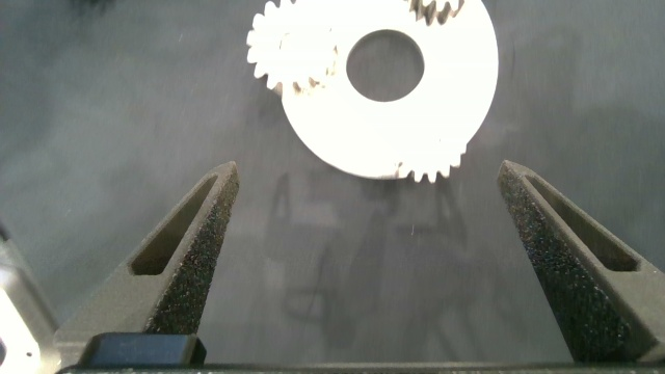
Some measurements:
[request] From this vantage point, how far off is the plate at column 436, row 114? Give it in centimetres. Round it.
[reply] 20
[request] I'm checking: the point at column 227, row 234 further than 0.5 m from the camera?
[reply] No
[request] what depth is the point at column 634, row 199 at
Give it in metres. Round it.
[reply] 0.21
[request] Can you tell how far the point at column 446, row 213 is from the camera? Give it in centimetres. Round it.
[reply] 22
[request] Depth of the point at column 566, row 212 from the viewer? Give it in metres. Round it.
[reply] 0.10
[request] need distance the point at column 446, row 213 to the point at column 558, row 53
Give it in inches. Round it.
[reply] 5
